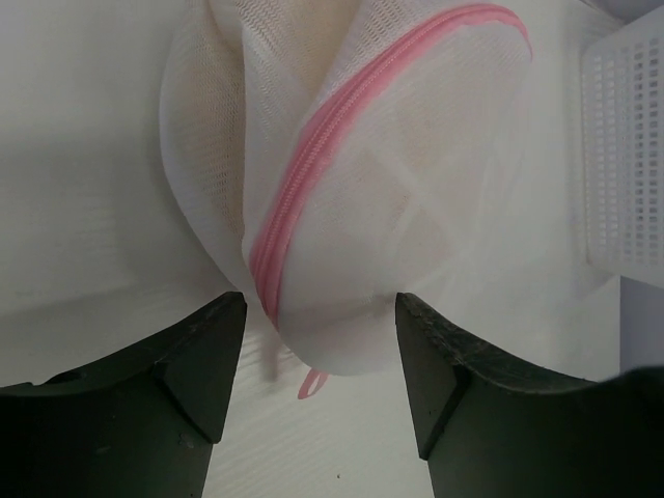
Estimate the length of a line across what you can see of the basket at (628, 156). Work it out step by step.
Actual span ≈ 28.3 cm
Edge pixels: (623, 27), (623, 275)
Span in the image = 275 - 27 = 248 px
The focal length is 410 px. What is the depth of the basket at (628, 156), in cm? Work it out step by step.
Depth = focal length × actual span / span in the image = 410 × 28.3 / 248 = 46.8 cm
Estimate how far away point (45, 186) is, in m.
0.14
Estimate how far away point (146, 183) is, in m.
0.17
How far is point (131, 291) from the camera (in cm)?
16.4
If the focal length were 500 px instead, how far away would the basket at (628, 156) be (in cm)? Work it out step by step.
Depth = focal length × actual span / span in the image = 500 × 28.3 / 248 = 57.1 cm
